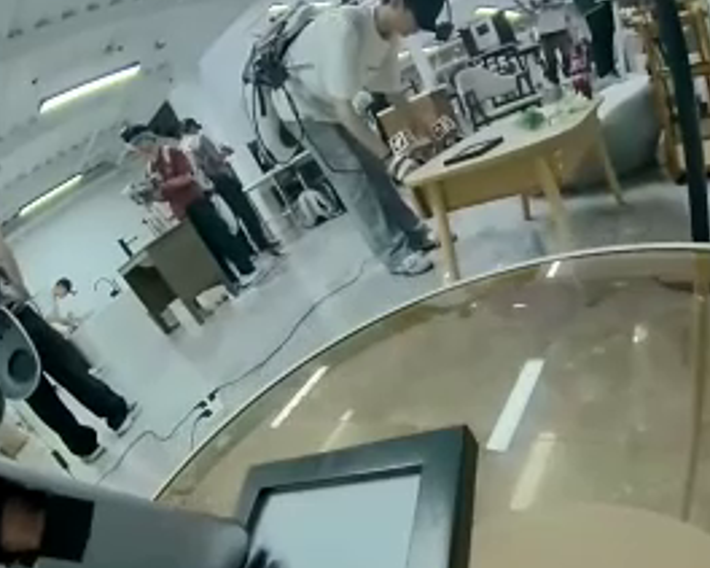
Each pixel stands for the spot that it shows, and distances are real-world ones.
The straight-line distance between point 662,216 and point 689,127 is 0.61 m.
Measured from the camera, point 200,332 is 3.08 m away.
The estimated depth of point 186,300 from the camera is 3.32 m.
Comparing point 662,216 with point 404,219, the object at greater depth is point 404,219.
The depth of point 689,127 is 0.80 m.
The depth of point 509,84 is 2.88 m.
